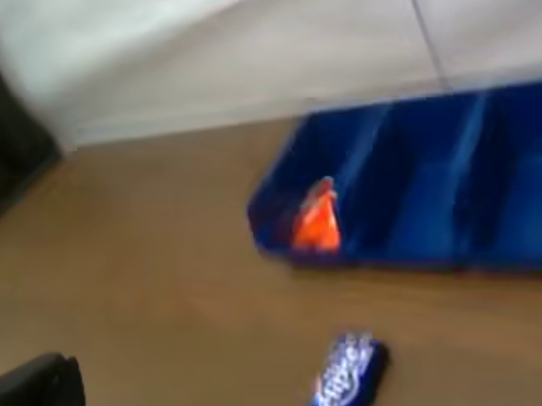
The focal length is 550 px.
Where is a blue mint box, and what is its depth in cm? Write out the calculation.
Pixel: (348, 383)
Edges: (317, 378), (373, 400)
Size in pixels = √((373 - 317)² + (400 - 378)²) = 60 px
Actual size ≈ 4.3 cm
Depth = focal length × actual size / size in pixels = 550 × 4.3 / 60 = 39.4 cm
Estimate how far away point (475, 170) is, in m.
0.426
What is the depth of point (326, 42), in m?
0.660
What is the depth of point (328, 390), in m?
0.386
